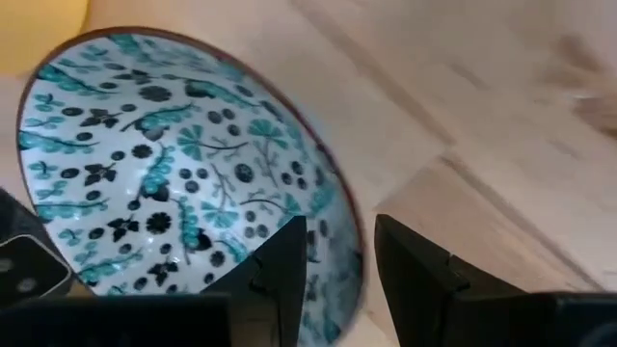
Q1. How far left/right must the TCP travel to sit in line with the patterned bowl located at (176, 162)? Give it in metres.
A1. left by 0.070 metres

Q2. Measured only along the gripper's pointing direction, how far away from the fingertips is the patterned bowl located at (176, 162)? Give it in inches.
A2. about 1.2 inches

